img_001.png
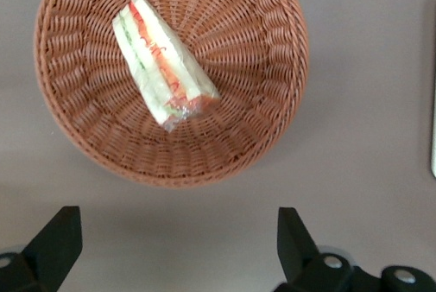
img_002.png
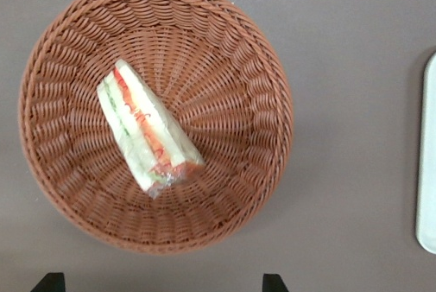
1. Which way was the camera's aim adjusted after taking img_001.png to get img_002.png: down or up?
up
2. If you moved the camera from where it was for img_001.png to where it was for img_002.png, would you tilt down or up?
up
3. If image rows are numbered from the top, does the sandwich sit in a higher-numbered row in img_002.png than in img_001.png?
yes
